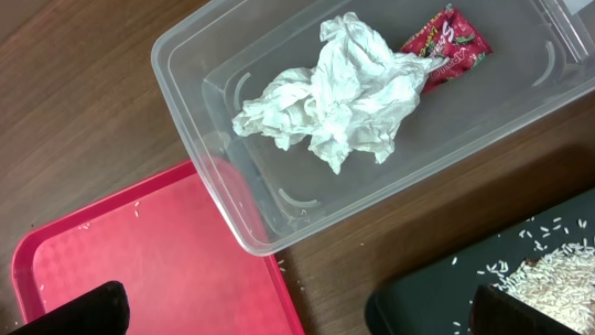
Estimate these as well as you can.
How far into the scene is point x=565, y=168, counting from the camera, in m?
0.306 m

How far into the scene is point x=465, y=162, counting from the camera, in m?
0.322 m

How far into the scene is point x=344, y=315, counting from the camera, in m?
0.339 m

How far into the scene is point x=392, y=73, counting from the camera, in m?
0.305 m

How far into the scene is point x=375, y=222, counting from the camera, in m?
0.336 m

